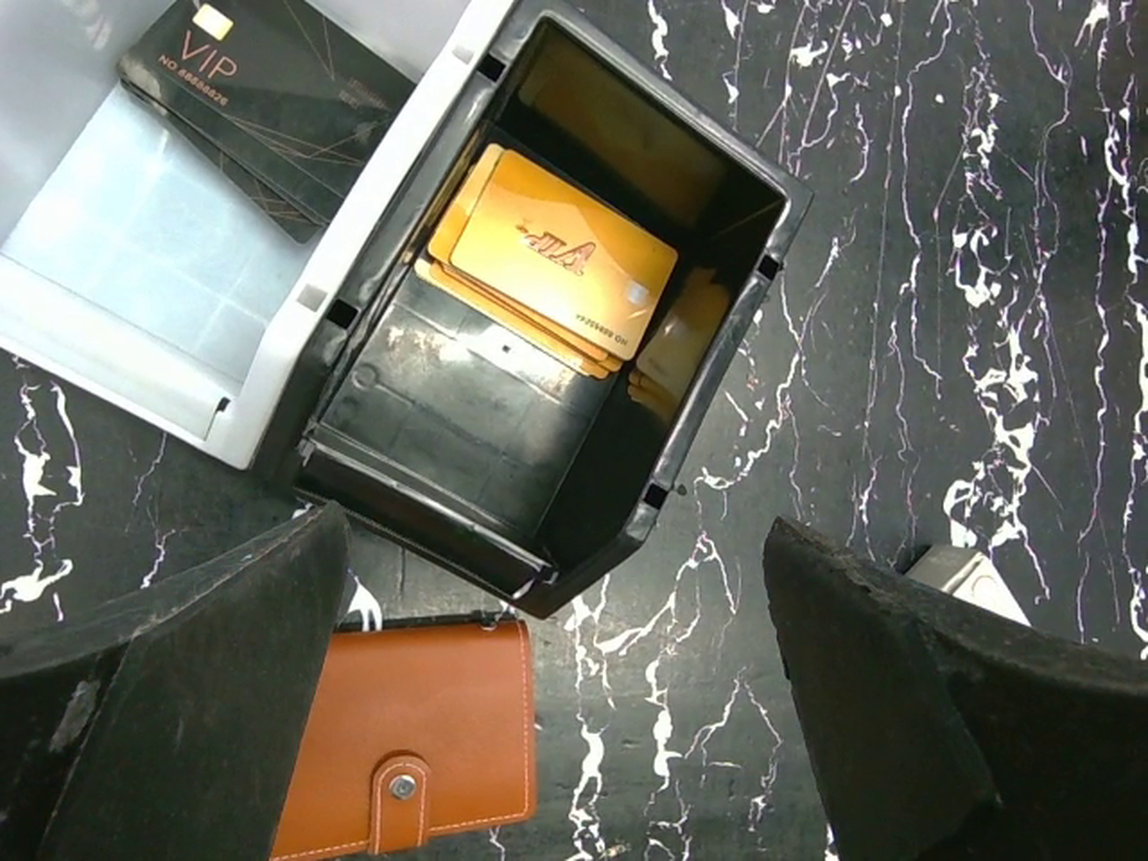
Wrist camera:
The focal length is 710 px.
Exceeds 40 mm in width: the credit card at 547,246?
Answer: Yes.
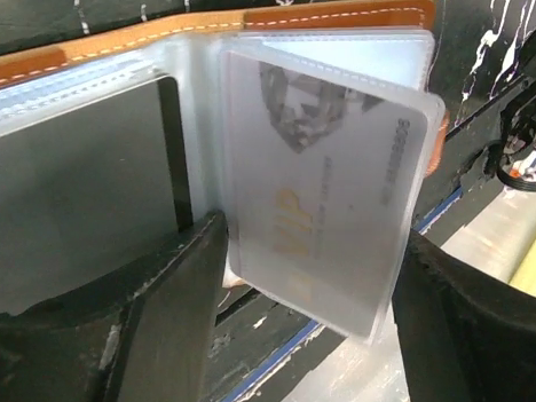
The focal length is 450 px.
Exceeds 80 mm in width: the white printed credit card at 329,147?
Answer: No.
